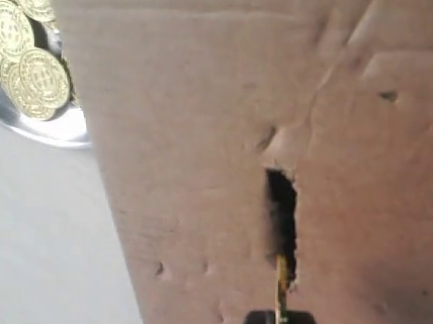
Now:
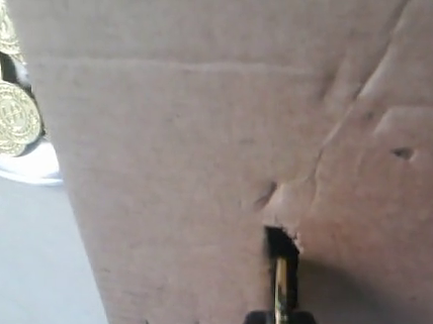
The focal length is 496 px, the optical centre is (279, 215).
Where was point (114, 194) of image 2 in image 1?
[132, 139]
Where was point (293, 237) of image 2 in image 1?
[292, 180]
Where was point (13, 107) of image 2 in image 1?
[44, 73]
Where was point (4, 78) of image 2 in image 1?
[36, 44]
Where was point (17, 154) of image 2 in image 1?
[47, 119]
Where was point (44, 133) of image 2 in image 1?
[72, 98]
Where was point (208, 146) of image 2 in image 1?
[215, 92]
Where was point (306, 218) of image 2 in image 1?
[302, 161]
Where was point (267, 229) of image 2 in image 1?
[268, 172]
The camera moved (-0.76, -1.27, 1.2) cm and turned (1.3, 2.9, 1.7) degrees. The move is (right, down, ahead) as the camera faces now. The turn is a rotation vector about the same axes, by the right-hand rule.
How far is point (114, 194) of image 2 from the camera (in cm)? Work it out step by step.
Same point in image 1: (132, 139)
Lens distortion: small
With the camera's turn undone = (132, 139) rotated by (-1.3, -2.9, -1.7) degrees = (103, 154)
Disparity in y = 154 - 194 = -40 px
Pixels from centre = 154 - 215 = -61 px
Depth = (focal length * move down - pixels from centre * move ahead) / disparity = (496 * (-1.27) - (-61) * 1.2) / (-40) = (-629.92 - (-73.2)) / (-40) = -556.72 / (-40) = 13.9 cm
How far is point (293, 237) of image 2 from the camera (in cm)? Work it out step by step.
Same point in image 1: (292, 180)
Lens distortion: small
With the camera's turn undone = (292, 180) rotated by (-1.3, -2.9, -1.7) degrees = (266, 191)
Disparity in y = 191 - 237 = -46 px
Pixels from centre = 191 - 215 = -24 px
Depth = (focal length * move down - pixels from centre * move ahead) / disparity = (496 * (-1.27) - (-24) * 1.2) / (-46) = (-629.92 - (-28.8)) / (-46) = -601.12 / (-46) = 13.1 cm
